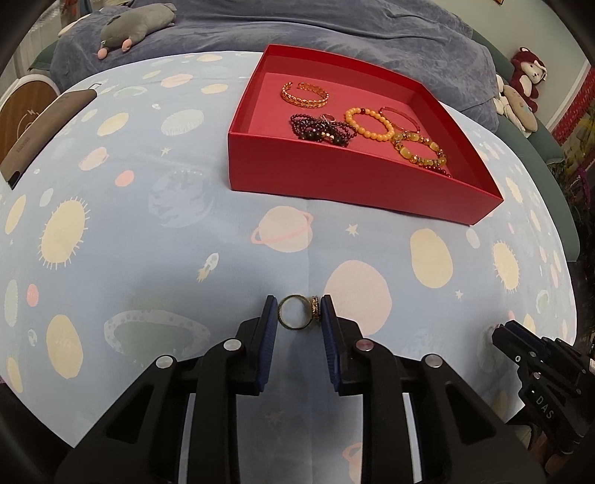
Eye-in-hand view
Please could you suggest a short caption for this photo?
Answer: Gripper holding a ring near boxed bracelets
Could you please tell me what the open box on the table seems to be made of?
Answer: It seems to be made of stiff card or cardboard.
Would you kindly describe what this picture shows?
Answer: A black gripper holds a gold-coloured ring over a pale blue, space-patterned tablecloth, with an open red box of bracelets behind it and a grey-covered sofa with soft toys in the background.
Looking at this photo, would you say the point at <333, 192> is nearer to the camera than the point at <240, 273>? Write 1 for yes and 0 for no.
Answer: 0
Give me the difference in range between the point at <262, 98> and the red box seen at <334, 185>, the first being farther. In centimetres, please. Digits only.
Answer: 7.2
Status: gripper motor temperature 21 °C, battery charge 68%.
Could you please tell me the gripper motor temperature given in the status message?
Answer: The gripper motor temperature is 21 °C.
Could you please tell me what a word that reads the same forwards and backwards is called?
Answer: It is called a palindrome.
